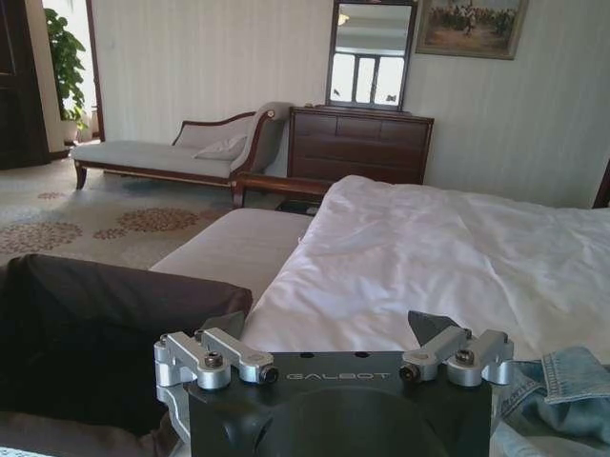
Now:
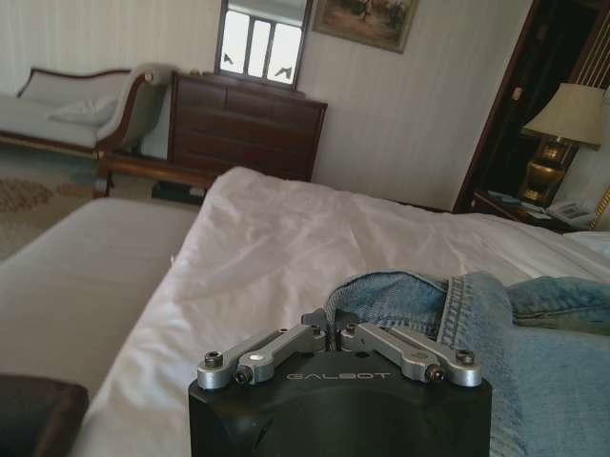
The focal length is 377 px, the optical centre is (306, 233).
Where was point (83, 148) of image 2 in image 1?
[220, 178]
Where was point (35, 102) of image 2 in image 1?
[185, 147]
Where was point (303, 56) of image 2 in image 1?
[407, 77]
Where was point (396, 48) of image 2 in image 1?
[506, 55]
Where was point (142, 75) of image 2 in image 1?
[265, 113]
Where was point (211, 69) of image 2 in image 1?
[322, 102]
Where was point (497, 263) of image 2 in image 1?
out of view
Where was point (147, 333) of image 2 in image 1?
[287, 273]
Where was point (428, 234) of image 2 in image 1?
[546, 222]
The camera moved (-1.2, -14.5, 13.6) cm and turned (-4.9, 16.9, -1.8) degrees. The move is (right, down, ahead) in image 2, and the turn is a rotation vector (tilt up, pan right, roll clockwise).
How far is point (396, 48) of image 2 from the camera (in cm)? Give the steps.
Same point in image 1: (506, 55)
Lens distortion: small
Without the rotation = (506, 55) rotated by (4.9, -16.9, 1.8) degrees = (390, 40)
Parallax in y = 40 − 48 = -8 px, too small to triangulate
Depth ≈ 322.9 cm
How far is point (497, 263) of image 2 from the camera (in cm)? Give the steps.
Same point in image 1: out of view, so can't triangulate
Depth ≈ 126.5 cm
